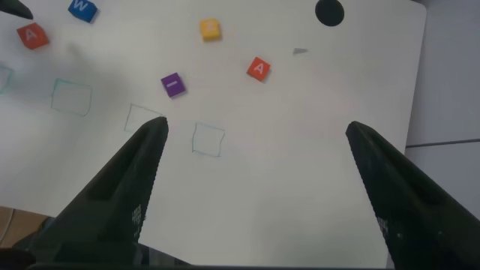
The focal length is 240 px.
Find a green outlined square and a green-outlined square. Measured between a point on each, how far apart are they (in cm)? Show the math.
Green outlined square: pixel (64, 96), depth ~ 38.7 cm
Green-outlined square: pixel (61, 82), depth ~ 38.8 cm
Gap in the image plane ~ 2.4 cm
Depth gap = 38.8 - 38.7 = 0.1 cm
Straight-line distance = sqrt(gap in the image plane**2 + depth gap**2) = sqrt(2.4**2 + 0.1**2) = 2.4 cm
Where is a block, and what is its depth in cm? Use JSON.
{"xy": [32, 34], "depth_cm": 37.5}
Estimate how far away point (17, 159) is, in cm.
37.0
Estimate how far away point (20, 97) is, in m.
0.379
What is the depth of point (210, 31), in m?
0.412
